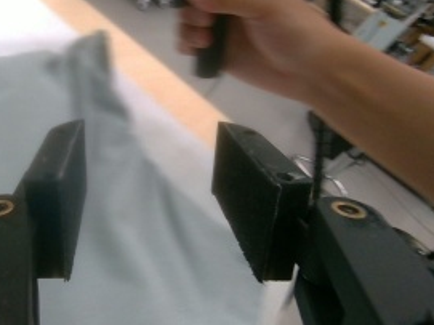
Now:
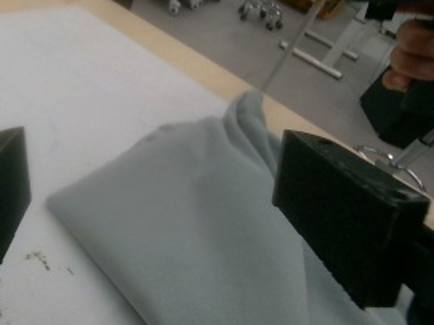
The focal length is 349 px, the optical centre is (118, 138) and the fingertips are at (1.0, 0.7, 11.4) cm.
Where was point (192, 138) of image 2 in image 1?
[13, 64]
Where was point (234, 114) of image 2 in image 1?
[70, 49]
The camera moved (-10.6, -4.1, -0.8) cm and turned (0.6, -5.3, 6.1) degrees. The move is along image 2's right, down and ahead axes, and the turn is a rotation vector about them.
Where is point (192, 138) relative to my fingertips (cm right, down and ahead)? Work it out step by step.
In image 1: (13, 64)
Lens distortion: small
With the camera's turn undone = (13, 64) rotated by (-0.6, 5.3, -6.1) degrees = (41, 79)
Parallax in x = 41 - 192 = -151 px
Pixels from centre = 41 - 118 = -77 px
Depth = (focal length × move right - pixels from centre × move ahead) / parallax = (349 × (-10.6) - (-77) × (-0.8)) / (-151) = (-3699.4 - 61.6) / (-151) = -3761 / (-151) = 24.9 cm
Right of the camera = (x - centre x) × depth / focal length = (192 - 118) × 24.9 / 349 = 5.3 cm
Down from the camera = (y - centre y) × depth / focal length = (138 - 138) × 24.9 / 349 = 0.0 cm
From the fingertips = (right, down, depth) - fingertips = (5.3, 0.0, 24.9) - (1.0, 0.7, 11.4) = (4.3, -0.7, 13.5) cm
Between the fingers? no
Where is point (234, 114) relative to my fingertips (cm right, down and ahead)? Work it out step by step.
In image 1: (70, 49)
Lens distortion: small
With the camera's turn undone = (70, 49) rotated by (-0.6, 5.3, -6.1) degrees = (94, 58)
Parallax in x = 94 - 234 = -140 px
Pixels from centre = 94 - 118 = -24 px
Depth = (focal length × move right - pixels from centre × move ahead) / parallax = (349 × (-10.6) - (-24) × (-0.8)) / (-140) = (-3699.4 - 19.2) / (-140) = -3718.6 / (-140) = 26.6 cm
Right of the camera = (x - centre x) × depth / focal length = (234 - 118) × 26.6 / 349 = 8.8 cm
Down from the camera = (y - centre y) × depth / focal length = (114 - 138) × 26.6 / 349 = -1.8 cm
From the fingertips = (right, down, depth) - fingertips = (8.8, -1.8, 26.6) - (1.0, 0.7, 11.4) = (7.8, -2.5, 15.2) cm
Between the fingers? no
